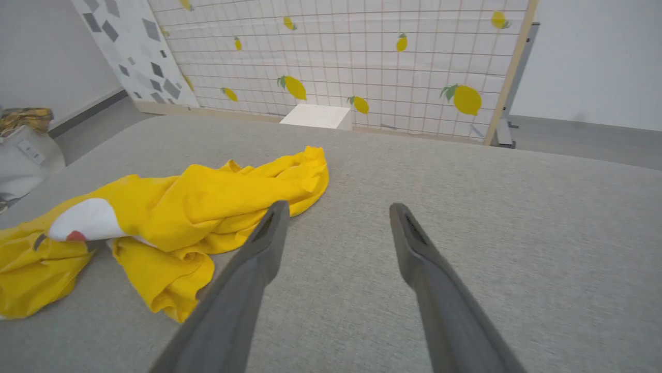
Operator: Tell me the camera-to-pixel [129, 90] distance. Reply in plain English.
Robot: In camera coordinates, pixel [129, 90] has a depth of 133 cm.
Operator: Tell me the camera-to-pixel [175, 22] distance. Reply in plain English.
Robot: In camera coordinates, pixel [175, 22] has a depth of 93 cm.
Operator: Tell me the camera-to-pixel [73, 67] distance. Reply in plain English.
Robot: In camera coordinates, pixel [73, 67] has a depth of 138 cm.
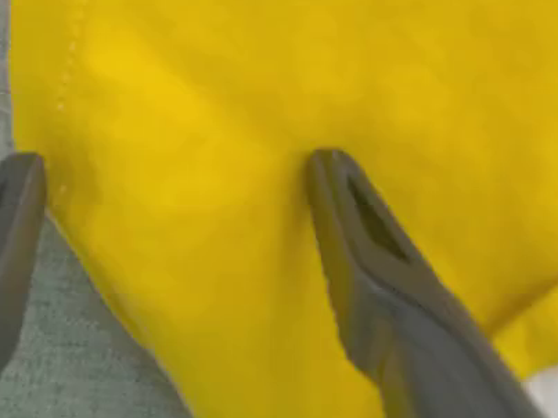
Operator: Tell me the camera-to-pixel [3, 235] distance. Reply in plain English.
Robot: In camera coordinates, pixel [3, 235] has a depth of 8 cm.
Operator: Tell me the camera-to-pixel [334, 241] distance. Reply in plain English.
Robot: In camera coordinates, pixel [334, 241] has a depth of 10 cm.
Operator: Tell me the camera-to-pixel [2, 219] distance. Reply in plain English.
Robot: In camera coordinates, pixel [2, 219] has a depth of 9 cm.
